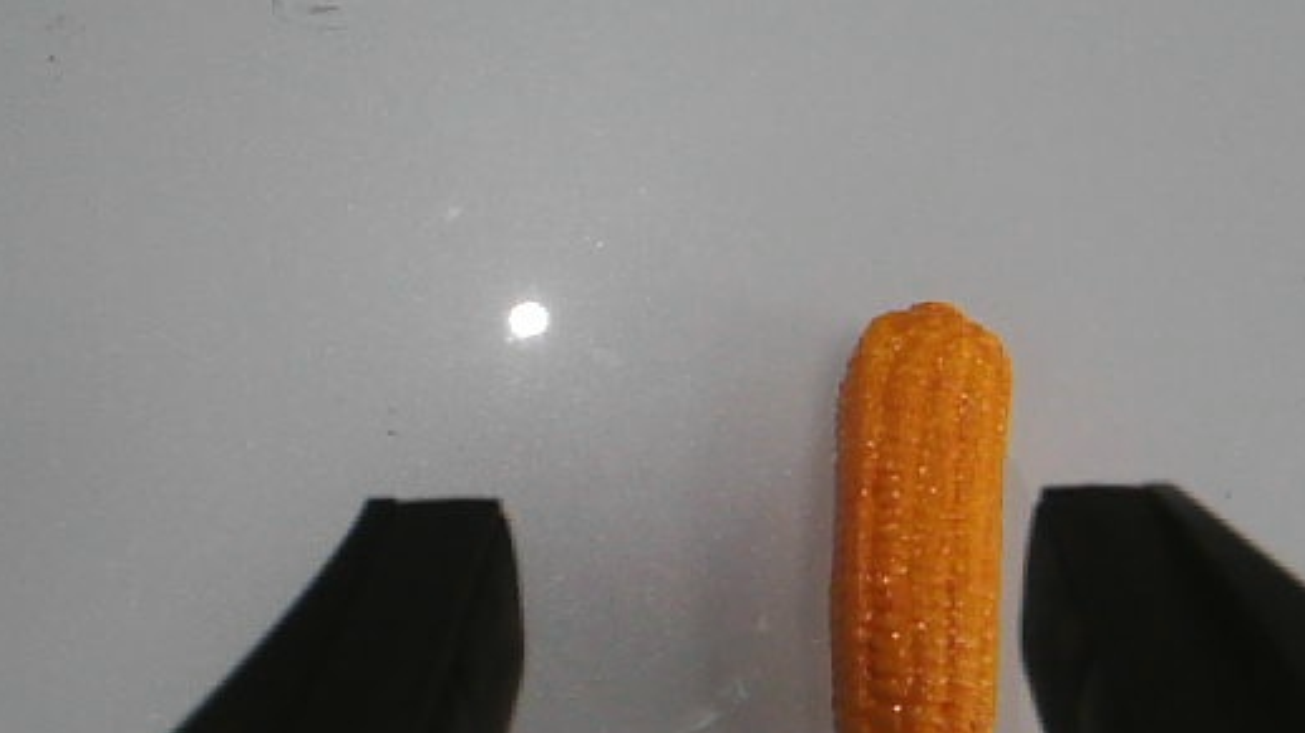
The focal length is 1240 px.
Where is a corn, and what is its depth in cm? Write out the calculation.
Position in the image: (920, 434)
Edge pixels: (832, 576), (998, 584)
Size in pixels = √((998 − 832)² + (584 − 576)²) = 166 px
Actual size ≈ 4.0 cm
Depth = focal length × actual size ÷ size in pixels = 1240 × 4.0 ÷ 166 = 29.9 cm
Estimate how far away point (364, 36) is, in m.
0.443
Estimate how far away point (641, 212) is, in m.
0.402
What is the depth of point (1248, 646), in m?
0.084
